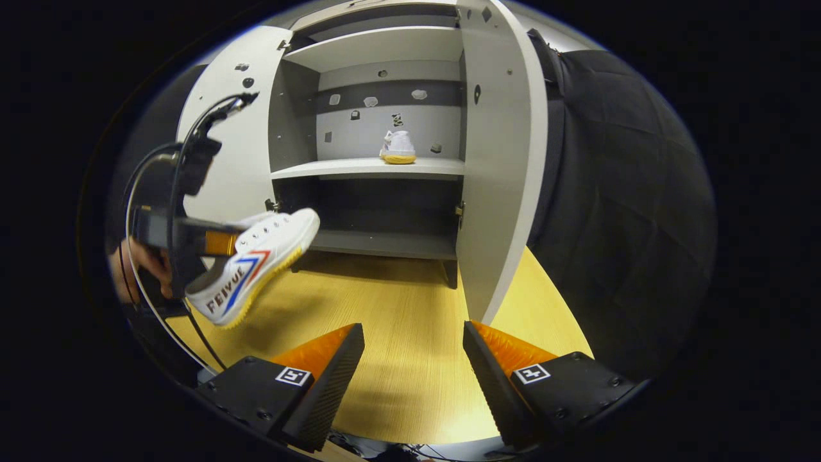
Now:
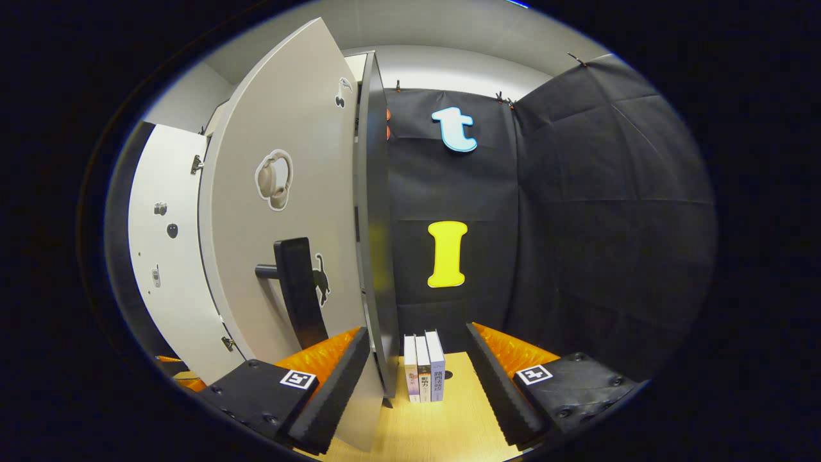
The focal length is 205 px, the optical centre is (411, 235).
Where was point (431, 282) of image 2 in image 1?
hidden
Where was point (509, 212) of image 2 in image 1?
[557, 123]
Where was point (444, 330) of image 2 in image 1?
hidden
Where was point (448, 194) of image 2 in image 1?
hidden
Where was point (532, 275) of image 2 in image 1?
[573, 179]
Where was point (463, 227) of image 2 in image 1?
hidden
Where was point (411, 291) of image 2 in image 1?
hidden
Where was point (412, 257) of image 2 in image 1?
hidden
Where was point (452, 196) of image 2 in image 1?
hidden
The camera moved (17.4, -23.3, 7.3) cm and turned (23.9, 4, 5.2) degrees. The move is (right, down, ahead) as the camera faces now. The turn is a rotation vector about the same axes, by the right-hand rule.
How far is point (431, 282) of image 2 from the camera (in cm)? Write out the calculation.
In image 1: hidden, so can't triangulate
Depth ≈ 78.2 cm
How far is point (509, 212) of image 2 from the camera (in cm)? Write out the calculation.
In image 1: (557, 123)
Lens distortion: too large to triangulate
Depth ≈ 82.7 cm
